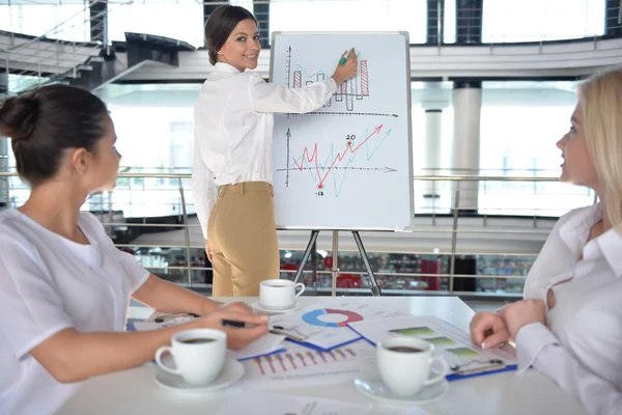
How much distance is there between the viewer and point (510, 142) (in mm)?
7020

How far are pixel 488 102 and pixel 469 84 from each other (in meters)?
2.06

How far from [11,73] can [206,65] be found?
1772mm

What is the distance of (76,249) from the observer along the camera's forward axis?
0.77m

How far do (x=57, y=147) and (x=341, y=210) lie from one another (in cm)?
107

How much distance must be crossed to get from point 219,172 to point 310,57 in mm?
523

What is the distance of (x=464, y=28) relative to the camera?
210 inches

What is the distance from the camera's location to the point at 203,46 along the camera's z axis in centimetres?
532

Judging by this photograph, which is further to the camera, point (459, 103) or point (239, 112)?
point (459, 103)

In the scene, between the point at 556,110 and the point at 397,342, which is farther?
the point at 556,110

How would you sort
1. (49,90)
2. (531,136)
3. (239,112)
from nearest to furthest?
(49,90)
(239,112)
(531,136)

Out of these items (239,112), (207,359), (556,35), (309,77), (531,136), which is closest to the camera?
(207,359)

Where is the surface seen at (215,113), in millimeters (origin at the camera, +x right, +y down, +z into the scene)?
(-265, -259, 1512)

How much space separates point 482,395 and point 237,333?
0.30 m

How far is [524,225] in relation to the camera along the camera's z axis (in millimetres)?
5633

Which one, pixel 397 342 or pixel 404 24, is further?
pixel 404 24

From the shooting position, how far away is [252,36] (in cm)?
155

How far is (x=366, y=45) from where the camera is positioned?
178 centimetres

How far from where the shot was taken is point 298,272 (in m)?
1.68

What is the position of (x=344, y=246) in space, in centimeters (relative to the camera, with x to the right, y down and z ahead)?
(31, 36, 511)

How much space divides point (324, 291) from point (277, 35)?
1.61 meters

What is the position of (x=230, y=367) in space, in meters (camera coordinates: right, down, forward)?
(-0.09, 0.19, 0.65)

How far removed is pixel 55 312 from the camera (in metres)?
0.65
